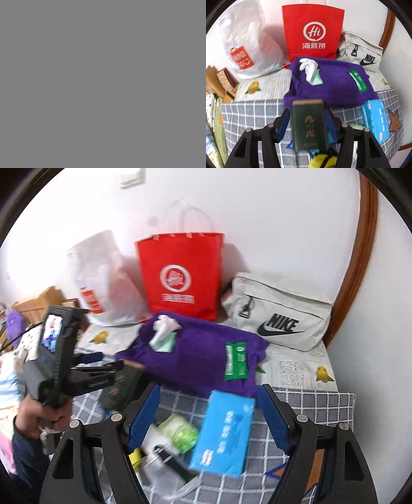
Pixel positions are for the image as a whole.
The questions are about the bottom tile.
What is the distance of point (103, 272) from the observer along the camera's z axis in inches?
13.18

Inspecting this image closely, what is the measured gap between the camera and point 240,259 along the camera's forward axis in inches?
18.22

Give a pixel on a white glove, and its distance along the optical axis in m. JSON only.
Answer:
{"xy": [165, 328], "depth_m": 0.427}

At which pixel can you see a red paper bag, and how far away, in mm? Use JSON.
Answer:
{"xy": [180, 276], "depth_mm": 400}

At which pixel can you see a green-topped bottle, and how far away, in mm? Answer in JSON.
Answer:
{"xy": [177, 433], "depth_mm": 271}

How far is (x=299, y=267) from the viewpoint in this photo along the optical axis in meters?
0.438

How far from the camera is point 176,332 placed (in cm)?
47.6

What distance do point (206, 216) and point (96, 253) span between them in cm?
33.6

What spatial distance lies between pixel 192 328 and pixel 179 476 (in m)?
0.398

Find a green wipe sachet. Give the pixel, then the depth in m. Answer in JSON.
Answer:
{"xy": [236, 361], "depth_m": 0.405}

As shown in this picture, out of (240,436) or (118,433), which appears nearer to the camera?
(118,433)

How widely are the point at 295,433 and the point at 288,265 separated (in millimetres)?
540

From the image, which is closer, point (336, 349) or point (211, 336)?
point (211, 336)

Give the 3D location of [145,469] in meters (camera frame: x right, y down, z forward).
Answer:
(-0.122, 0.241, 0.215)

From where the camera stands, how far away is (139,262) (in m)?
0.386

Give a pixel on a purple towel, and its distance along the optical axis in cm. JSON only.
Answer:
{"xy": [200, 353], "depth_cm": 42.8}

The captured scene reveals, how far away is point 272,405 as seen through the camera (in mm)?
87

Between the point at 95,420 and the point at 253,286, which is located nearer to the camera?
the point at 95,420

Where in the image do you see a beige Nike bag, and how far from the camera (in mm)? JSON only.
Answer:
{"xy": [277, 315], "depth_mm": 405}

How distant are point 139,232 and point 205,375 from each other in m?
0.514

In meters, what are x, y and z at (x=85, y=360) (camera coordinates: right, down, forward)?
(-0.229, 0.032, 0.226)

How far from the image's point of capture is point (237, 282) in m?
0.425

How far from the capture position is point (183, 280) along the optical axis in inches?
16.09
